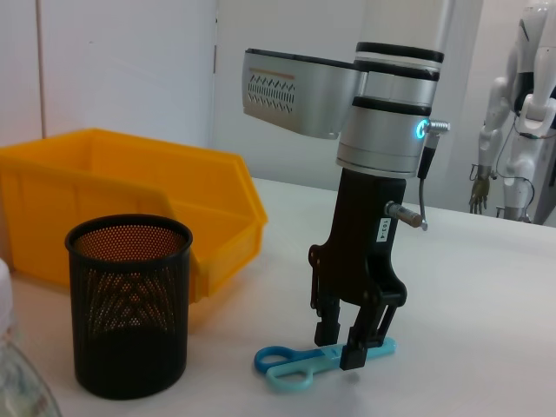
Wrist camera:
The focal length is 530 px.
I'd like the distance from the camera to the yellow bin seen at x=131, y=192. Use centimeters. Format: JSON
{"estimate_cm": 41.3}
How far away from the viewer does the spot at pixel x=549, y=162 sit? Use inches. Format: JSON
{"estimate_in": 68.8}
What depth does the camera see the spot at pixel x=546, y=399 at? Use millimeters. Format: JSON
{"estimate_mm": 395}
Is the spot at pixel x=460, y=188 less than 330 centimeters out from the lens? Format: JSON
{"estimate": true}
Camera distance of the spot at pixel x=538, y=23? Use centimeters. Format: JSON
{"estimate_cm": 168.7}
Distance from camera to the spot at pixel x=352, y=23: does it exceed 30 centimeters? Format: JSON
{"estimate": true}
